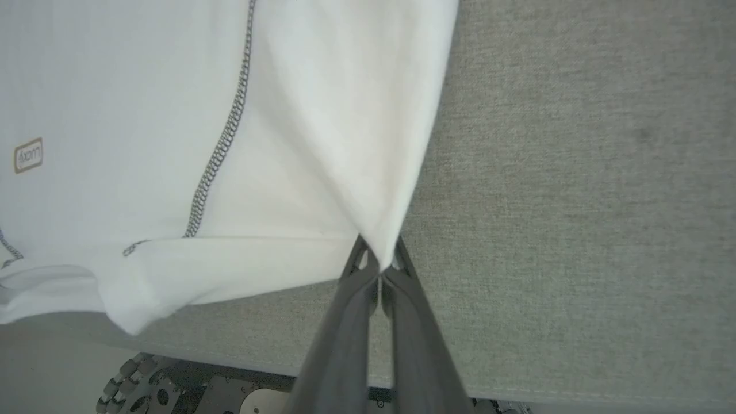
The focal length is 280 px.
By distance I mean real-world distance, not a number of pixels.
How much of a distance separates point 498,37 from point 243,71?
0.11m

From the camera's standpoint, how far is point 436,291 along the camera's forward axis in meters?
0.13

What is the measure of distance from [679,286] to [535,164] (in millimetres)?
67

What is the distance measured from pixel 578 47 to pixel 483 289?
0.341 ft

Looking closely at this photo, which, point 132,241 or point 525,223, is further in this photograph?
point 132,241

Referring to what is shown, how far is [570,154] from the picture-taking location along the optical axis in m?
0.11

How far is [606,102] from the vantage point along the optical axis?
0.10 meters

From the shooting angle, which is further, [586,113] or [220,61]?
[220,61]

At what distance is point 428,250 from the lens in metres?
0.13

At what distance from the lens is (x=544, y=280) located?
0.12 m

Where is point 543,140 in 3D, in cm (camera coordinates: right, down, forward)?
(7.0, -2.6, 11.2)

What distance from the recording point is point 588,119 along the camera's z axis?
10.7cm

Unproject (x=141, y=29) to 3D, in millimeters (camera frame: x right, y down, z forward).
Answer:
(-125, -97, 148)

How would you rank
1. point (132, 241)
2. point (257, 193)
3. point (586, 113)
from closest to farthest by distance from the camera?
point (586, 113)
point (257, 193)
point (132, 241)

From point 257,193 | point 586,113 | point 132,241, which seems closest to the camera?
point 586,113

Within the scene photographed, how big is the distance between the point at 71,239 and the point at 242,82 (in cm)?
16.1

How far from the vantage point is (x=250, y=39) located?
0.13 meters

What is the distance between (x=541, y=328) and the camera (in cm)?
11.8

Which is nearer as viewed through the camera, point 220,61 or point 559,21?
point 559,21

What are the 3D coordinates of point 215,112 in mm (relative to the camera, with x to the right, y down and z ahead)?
(-76, -46, 139)

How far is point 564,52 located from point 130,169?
0.22 m

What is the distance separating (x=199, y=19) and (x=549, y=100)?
0.17m

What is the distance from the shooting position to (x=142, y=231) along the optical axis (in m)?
0.16
